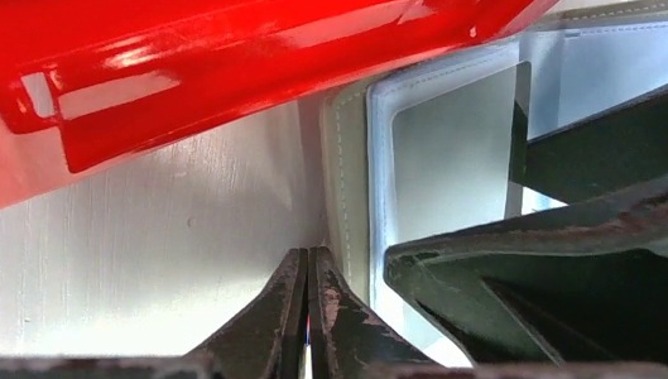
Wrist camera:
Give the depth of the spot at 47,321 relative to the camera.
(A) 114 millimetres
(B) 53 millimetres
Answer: (A)
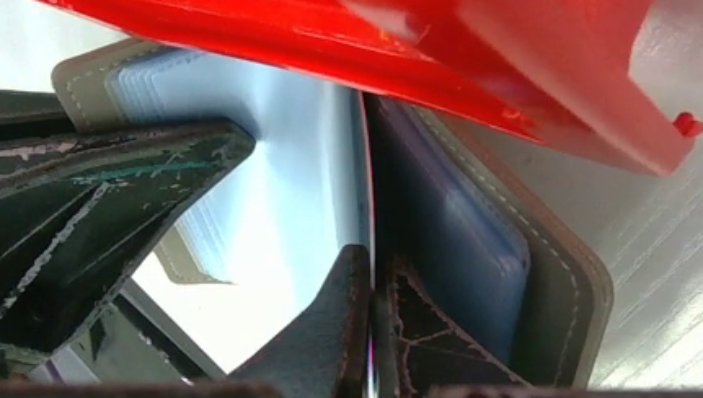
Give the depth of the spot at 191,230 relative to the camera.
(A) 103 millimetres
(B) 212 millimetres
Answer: (B)
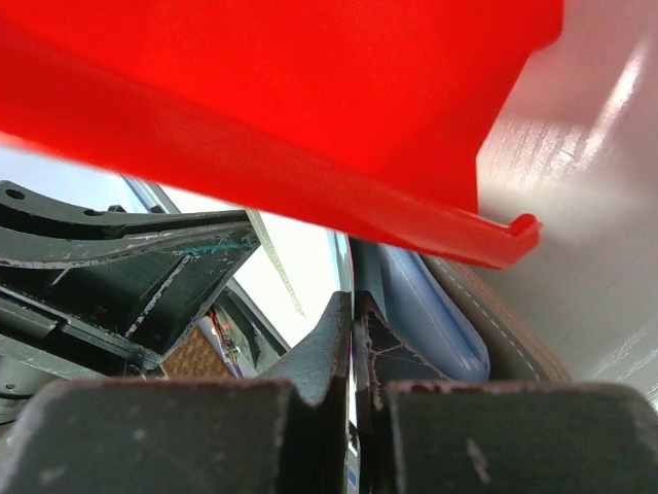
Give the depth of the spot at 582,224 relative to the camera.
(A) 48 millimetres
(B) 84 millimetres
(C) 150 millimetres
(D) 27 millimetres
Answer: (B)
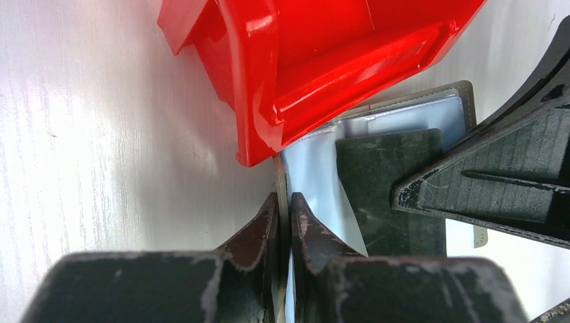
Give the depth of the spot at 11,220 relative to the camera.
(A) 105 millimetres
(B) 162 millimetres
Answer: (A)
